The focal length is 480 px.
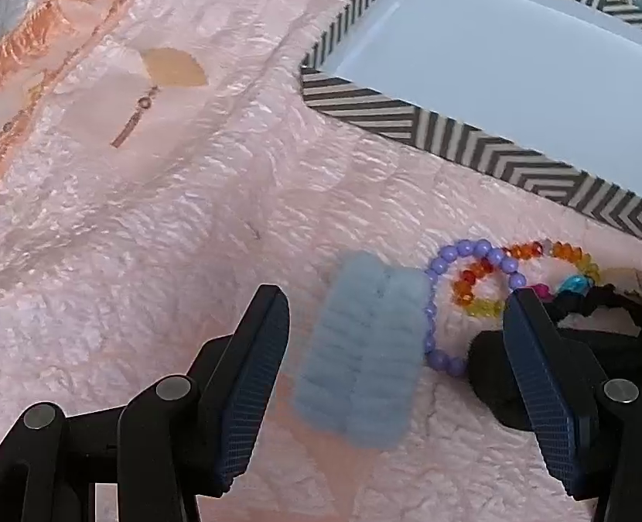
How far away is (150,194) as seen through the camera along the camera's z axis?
0.784ft

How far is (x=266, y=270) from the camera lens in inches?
9.54

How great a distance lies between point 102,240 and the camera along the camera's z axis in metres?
0.223

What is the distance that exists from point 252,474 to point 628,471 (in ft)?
0.571

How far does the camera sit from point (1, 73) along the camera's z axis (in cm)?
34.2

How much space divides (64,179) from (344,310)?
209mm

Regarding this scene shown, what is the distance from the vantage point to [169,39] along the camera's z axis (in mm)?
349

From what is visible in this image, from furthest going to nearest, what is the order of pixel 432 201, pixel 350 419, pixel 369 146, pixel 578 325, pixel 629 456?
pixel 369 146 → pixel 432 201 → pixel 578 325 → pixel 350 419 → pixel 629 456

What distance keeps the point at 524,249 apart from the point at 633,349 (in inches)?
3.51

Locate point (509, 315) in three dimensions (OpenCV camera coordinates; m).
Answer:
(0.046, 0.014, 0.111)

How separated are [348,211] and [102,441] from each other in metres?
0.203

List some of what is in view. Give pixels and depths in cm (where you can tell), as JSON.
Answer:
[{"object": "pale blue fuzzy scrunchie", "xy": [366, 353], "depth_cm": 18.9}, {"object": "black bow", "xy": [625, 361], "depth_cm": 17.3}, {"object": "striped box", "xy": [478, 153], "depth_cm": 26.1}, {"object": "purple bead bracelet", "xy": [439, 307]}]

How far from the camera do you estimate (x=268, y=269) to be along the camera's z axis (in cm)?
24.3

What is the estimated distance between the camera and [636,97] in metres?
0.303

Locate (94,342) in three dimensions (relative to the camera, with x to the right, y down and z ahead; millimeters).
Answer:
(-108, 42, 208)

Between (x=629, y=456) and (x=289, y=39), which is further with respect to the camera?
(x=289, y=39)

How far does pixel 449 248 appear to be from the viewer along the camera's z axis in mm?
247

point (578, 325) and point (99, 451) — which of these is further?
point (578, 325)
